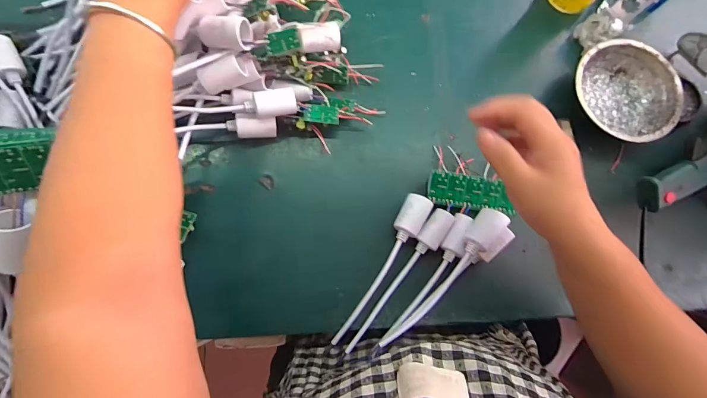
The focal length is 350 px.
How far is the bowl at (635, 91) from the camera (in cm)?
43.7
